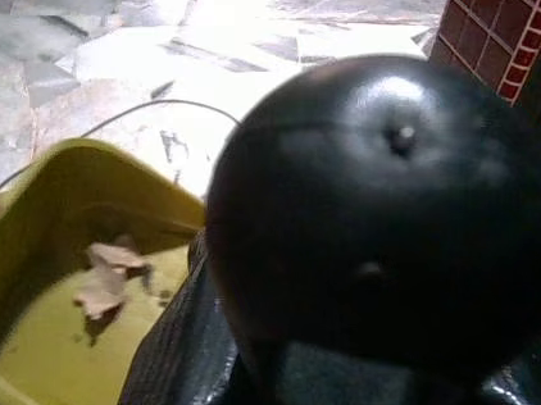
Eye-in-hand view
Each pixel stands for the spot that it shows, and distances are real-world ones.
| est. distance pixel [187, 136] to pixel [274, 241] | 126.7 centimeters |
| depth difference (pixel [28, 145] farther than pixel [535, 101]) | 68.5 centimeters |
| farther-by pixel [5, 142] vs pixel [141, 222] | 65.7 centimeters |
